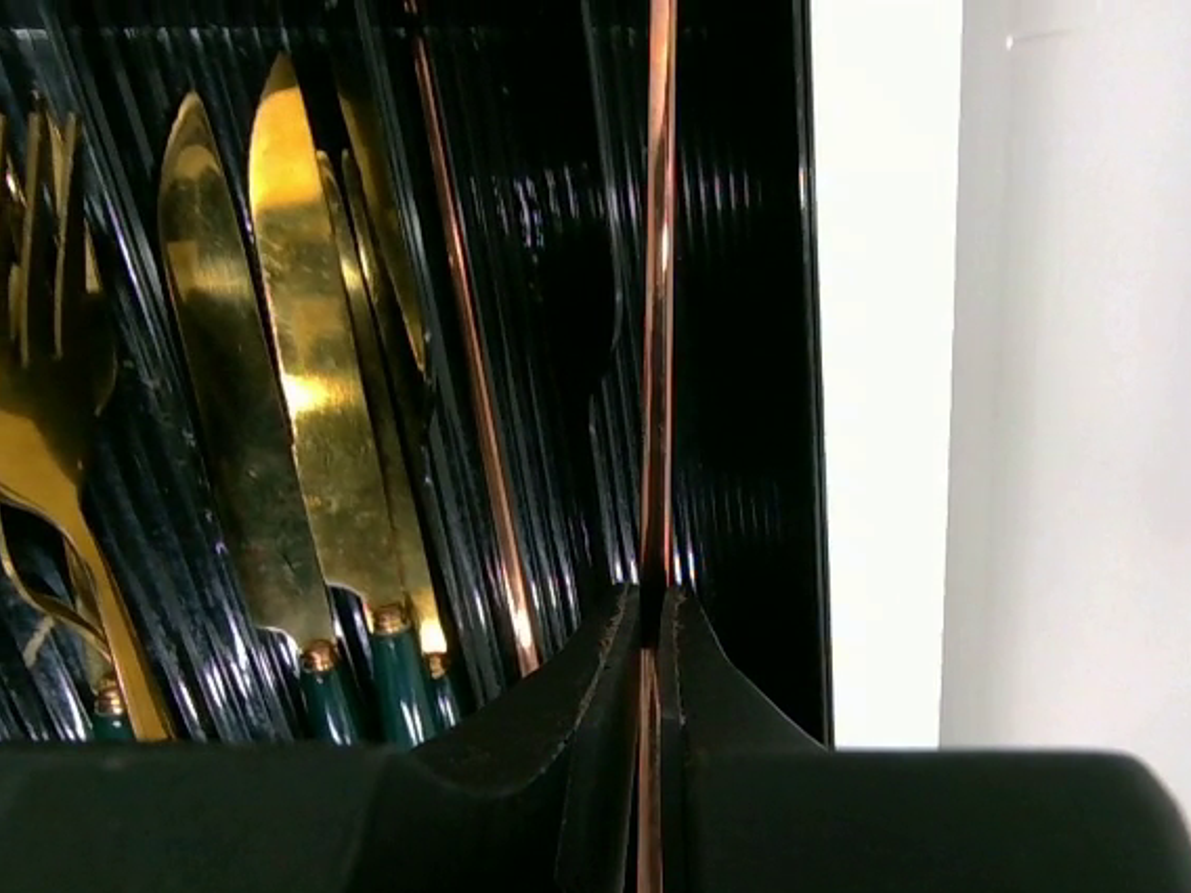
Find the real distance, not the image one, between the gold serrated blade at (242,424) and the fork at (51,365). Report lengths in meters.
approximately 0.032 m
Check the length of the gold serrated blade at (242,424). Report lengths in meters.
approximately 0.102 m
